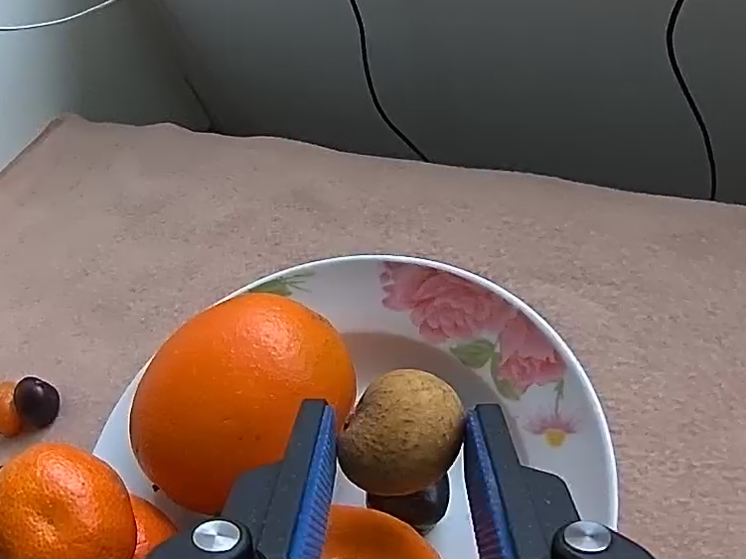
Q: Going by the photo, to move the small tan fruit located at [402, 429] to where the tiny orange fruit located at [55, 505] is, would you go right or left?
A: left
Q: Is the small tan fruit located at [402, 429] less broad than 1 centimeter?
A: No.
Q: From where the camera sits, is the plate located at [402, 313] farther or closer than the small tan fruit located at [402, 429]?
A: farther
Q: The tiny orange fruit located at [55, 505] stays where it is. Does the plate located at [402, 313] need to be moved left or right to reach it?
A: left
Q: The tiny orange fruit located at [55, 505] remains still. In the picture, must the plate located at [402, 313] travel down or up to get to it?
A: down
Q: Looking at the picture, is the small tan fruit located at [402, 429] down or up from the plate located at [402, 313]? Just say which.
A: down
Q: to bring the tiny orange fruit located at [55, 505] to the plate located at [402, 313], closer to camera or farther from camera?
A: farther
